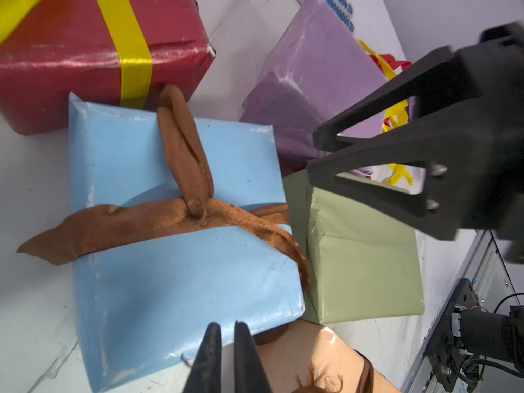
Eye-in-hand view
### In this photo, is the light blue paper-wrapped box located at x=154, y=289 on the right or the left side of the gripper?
left

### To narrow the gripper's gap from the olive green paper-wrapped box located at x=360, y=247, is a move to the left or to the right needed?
right

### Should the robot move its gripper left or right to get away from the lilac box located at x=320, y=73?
left

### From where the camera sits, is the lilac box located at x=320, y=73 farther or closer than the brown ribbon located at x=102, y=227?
farther

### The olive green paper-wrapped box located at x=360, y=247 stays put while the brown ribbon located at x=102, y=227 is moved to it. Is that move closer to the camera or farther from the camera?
farther

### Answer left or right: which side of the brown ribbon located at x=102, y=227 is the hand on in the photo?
right

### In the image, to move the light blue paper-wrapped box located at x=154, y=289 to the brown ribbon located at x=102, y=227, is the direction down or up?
up

